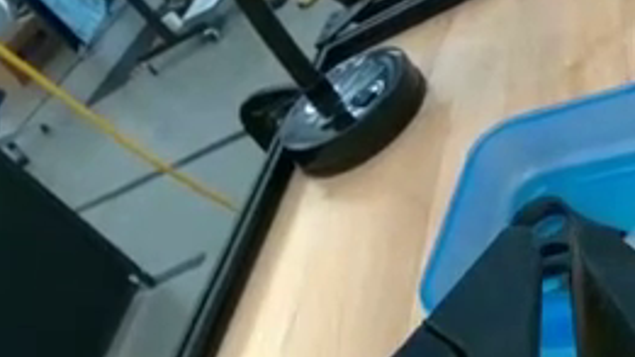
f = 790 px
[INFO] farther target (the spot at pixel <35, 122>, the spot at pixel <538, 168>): spot at pixel <35, 122>
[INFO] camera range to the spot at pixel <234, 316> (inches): 23.4
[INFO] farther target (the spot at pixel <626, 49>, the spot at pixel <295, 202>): spot at pixel <295, 202>
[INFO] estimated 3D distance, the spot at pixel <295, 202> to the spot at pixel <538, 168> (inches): 10.0
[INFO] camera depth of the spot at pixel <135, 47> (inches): 214.5
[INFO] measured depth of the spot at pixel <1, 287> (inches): 100.4
